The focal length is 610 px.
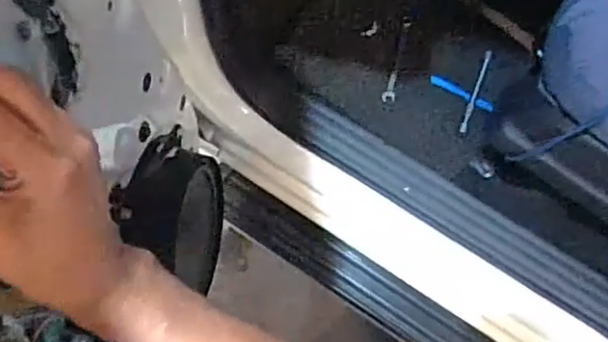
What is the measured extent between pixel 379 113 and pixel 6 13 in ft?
2.038

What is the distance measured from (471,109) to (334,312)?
621mm

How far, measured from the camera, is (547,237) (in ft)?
2.902

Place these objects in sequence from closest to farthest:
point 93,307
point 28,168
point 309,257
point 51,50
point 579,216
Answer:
1. point 28,168
2. point 93,307
3. point 51,50
4. point 579,216
5. point 309,257

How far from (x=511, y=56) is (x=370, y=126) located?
251 mm

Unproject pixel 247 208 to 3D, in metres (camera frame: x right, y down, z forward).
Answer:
(-0.099, 0.066, 1.081)

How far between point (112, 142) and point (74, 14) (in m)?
0.164

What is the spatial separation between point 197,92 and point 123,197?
0.893ft

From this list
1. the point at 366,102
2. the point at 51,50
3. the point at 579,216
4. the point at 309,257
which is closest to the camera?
the point at 51,50

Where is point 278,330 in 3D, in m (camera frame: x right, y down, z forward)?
(-0.056, 0.368, 1.402)

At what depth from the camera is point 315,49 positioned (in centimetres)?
94.6

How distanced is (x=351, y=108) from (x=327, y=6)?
0.541ft

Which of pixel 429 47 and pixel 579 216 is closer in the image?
pixel 579 216

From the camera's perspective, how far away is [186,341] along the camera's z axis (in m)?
0.324

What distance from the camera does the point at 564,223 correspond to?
849 mm

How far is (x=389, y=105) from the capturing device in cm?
93.3

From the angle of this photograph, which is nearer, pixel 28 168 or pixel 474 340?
pixel 28 168

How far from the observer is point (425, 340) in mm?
1006

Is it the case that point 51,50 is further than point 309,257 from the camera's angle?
No

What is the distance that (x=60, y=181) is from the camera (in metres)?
0.289

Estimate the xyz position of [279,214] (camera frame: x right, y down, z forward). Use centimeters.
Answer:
(-4.0, 7.5, 105.4)

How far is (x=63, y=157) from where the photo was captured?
0.957 ft

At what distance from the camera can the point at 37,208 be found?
0.940 feet
